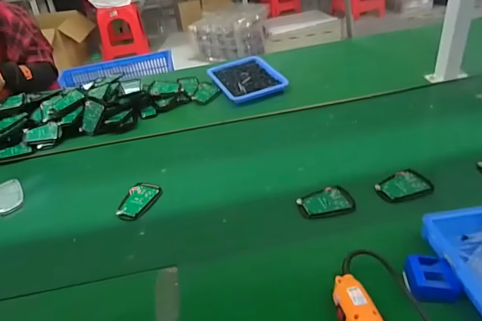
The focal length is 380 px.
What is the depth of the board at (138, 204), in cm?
74.6
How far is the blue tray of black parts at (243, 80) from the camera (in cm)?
112.1
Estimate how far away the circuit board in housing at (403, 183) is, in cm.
69.4
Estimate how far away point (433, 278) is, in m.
0.495
